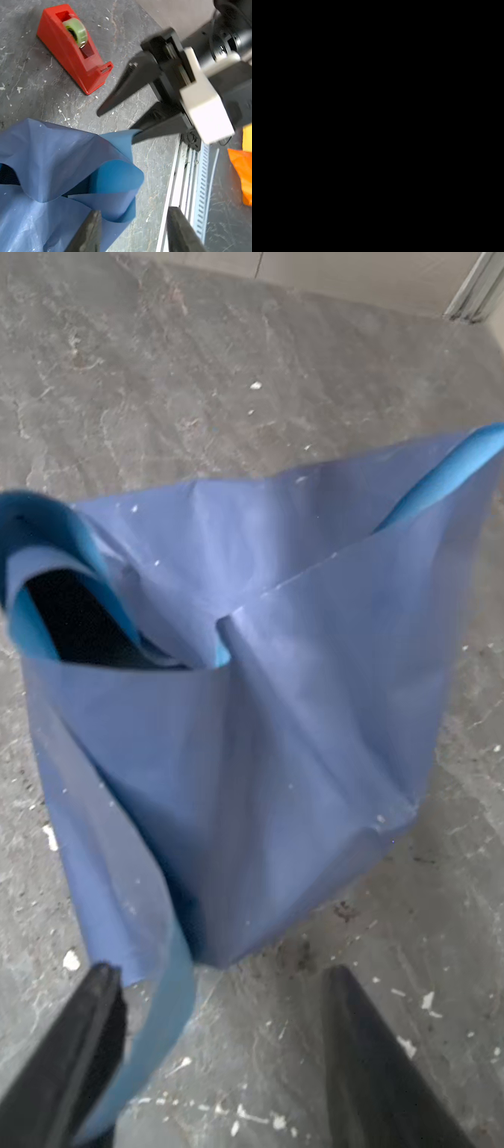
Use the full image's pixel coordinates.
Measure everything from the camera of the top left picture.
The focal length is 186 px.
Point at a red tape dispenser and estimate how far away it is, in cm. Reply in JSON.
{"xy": [70, 52], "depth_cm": 34.4}
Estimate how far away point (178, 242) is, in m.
0.072
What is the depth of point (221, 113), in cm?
10.7
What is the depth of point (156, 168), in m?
0.425
